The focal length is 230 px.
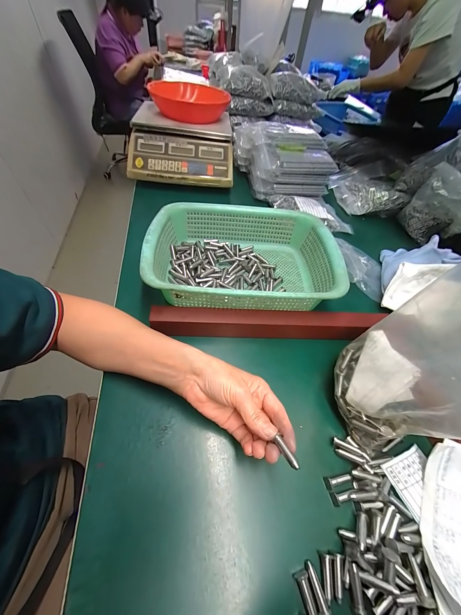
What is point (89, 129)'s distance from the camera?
5.033 feet

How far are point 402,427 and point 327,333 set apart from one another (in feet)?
0.458

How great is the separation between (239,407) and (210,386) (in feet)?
0.110

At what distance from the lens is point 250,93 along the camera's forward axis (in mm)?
743

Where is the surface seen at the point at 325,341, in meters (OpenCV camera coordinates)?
(0.148, 0.053, 0.358)

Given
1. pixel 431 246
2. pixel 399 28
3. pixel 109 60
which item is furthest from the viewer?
pixel 109 60

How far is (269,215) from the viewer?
1.412ft

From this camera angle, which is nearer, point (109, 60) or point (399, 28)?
point (399, 28)

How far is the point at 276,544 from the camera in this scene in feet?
0.735

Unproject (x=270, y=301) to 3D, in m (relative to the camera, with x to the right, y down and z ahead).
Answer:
(0.058, -0.009, 0.330)

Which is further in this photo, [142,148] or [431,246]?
[142,148]

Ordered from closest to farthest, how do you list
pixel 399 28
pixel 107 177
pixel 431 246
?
pixel 431 246
pixel 399 28
pixel 107 177

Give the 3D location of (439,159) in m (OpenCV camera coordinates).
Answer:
(0.487, -0.345, 0.534)

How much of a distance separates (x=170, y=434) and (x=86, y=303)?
0.194 m

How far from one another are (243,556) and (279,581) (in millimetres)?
40

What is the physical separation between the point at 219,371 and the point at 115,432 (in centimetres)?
13.8

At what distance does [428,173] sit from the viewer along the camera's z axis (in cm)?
55.2

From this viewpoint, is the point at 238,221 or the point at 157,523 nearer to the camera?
the point at 157,523

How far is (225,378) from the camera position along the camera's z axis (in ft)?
0.740

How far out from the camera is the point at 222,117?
0.630 m

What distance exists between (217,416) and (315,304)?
212 mm

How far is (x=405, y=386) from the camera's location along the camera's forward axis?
0.230m

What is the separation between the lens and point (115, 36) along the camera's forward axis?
3.565 feet
